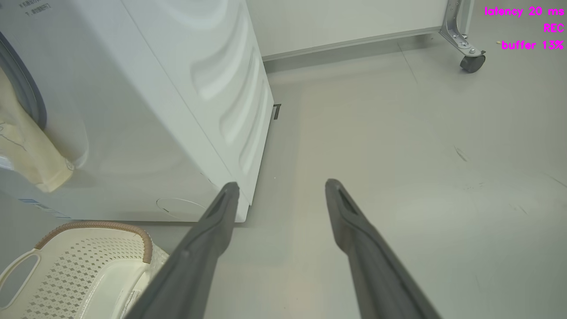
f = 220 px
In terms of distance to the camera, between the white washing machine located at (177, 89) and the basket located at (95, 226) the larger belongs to the basket.
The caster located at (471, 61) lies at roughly 63.0 centimetres from the camera.
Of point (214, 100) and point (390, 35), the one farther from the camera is point (390, 35).
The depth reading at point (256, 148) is 54.9 centimetres.
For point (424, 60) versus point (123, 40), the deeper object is point (424, 60).
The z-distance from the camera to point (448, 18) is 70.6 centimetres.
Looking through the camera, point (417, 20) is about 71.8 centimetres away.
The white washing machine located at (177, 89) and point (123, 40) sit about 8.1 centimetres from each other.
